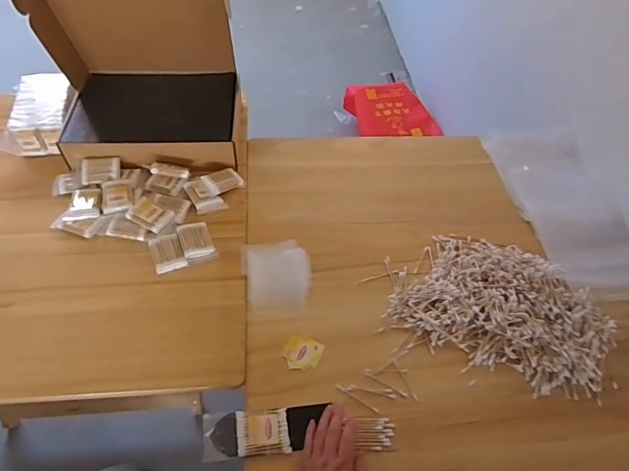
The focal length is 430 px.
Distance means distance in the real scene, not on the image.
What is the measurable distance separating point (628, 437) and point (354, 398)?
41.0 centimetres

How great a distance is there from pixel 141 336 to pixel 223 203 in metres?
0.302

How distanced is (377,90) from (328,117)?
0.229 m

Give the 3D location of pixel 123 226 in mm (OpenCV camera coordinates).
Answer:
(-361, -17, 792)

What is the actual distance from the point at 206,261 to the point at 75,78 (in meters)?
0.509

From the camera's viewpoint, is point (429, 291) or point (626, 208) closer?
point (429, 291)

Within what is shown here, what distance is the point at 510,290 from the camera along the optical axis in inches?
29.89

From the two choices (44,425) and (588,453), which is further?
(44,425)

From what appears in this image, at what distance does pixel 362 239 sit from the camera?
0.883 meters

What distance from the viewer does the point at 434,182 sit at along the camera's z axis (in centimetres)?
98.3

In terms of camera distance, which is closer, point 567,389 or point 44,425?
point 567,389

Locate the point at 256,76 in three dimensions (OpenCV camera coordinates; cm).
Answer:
(-25.0, -68.1, 181.4)

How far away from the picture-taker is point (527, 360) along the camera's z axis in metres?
0.696

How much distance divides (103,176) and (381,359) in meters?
0.642

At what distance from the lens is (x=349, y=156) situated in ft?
3.400

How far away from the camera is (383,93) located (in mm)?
1702

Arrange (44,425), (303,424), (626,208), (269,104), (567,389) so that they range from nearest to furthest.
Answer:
1. (303,424)
2. (567,389)
3. (626,208)
4. (44,425)
5. (269,104)

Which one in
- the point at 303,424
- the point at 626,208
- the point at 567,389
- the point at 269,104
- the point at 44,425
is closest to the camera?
the point at 303,424

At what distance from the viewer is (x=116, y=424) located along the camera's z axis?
3.391ft

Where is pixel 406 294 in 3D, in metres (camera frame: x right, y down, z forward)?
(0.163, 0.106, 0.765)

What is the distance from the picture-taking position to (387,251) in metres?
0.857

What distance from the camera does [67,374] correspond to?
26.50 inches

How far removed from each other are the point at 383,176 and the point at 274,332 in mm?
491
